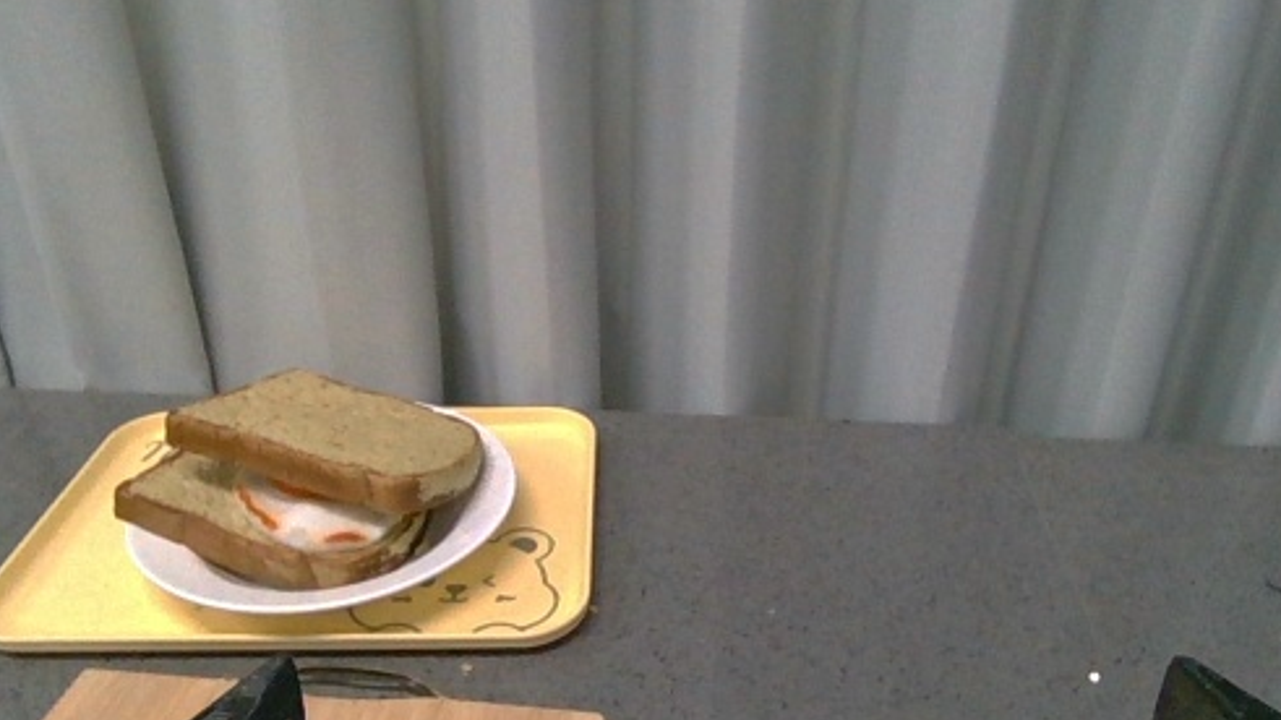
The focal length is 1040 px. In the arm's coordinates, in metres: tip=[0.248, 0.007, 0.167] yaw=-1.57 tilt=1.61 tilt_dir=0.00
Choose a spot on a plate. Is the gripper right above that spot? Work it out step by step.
Plate: pixel (468, 523)
Going straight down, the gripper lands: below the image
Error right in the image ≈ -0.095 m
Error up in the image ≈ 0.379 m
Image right, in the arm's axes = (cos(yaw), sin(yaw)) = (cos(-1.57), sin(-1.57)) = (0.001, -1.000)
Image up, in the arm's axes = (-sin(yaw), cos(yaw)) = (1.000, 0.001)
Move = error right * image right + error up * image up = -0.095 * (0.001, -1.000) + 0.379 * (1.000, 0.001) = (0.379, 0.095) m
Goal = tip + move = (0.248, 0.007) + (0.379, 0.095) = (0.627, 0.102) m
Distance to move = sqrt(0.379^2 + 0.095^2) = 0.391 m
Lined up (within 0.02 m)? 0.391 >= 0.02, so no
